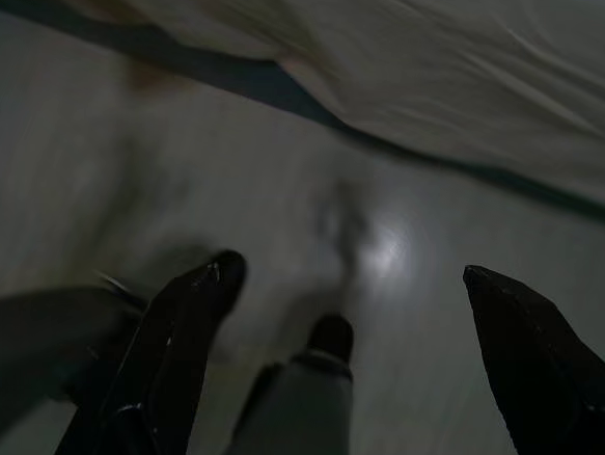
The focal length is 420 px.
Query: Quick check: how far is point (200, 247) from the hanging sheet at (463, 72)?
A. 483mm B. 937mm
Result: A
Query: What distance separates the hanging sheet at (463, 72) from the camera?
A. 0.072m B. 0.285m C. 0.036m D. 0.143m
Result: B
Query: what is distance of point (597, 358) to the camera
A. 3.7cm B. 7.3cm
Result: B
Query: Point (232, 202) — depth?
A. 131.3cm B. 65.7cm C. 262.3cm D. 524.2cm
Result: B
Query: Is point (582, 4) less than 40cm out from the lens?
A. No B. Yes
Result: B
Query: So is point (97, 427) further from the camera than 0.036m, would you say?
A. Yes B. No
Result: A
